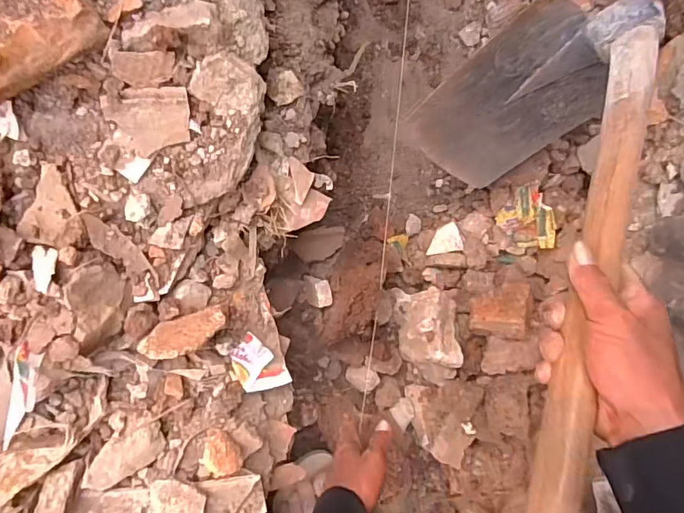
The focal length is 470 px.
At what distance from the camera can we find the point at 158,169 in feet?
1.414

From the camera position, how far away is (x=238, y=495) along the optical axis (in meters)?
0.523

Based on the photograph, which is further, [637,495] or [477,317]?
[477,317]

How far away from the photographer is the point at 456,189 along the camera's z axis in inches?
30.22

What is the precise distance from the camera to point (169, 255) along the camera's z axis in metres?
0.463

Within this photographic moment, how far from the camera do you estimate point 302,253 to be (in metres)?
0.681

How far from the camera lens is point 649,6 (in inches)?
17.74

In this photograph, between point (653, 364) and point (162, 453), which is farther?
point (162, 453)

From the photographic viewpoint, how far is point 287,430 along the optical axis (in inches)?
22.70

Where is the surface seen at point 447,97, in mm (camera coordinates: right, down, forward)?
(128, -194, 565)

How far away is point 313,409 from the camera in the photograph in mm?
726

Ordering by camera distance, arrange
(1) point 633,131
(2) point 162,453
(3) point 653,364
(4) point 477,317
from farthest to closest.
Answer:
1. (4) point 477,317
2. (2) point 162,453
3. (1) point 633,131
4. (3) point 653,364

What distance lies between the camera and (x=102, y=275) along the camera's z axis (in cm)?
43.6

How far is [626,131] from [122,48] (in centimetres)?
43.6

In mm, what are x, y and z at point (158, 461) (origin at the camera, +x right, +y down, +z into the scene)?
(-191, 211, 497)

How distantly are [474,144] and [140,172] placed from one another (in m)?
0.410

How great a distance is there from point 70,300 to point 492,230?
57.2 cm

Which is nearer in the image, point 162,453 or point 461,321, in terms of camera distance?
point 162,453

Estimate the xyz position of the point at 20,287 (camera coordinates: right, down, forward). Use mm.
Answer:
(-276, 26, 401)

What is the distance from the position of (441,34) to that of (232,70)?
1.585ft

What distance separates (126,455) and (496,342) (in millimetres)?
500

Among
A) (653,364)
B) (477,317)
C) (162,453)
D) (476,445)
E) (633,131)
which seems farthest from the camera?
(476,445)

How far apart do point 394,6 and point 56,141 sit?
0.559 metres
